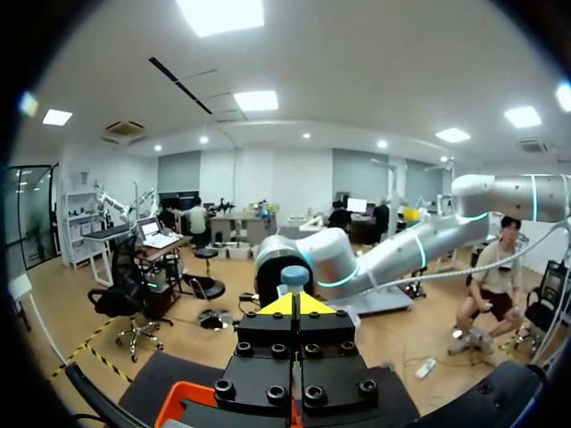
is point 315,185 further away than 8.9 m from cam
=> No
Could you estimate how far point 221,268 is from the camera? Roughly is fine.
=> 2.9 m or so.
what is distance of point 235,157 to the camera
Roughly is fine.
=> About 4.8 m from the camera.
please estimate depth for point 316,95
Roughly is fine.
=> 2.3 m from the camera.
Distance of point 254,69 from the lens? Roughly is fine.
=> I'd estimate 1.6 m.
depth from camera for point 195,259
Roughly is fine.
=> It's about 3.1 m away.
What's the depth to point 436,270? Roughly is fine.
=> It's about 2.7 m away.
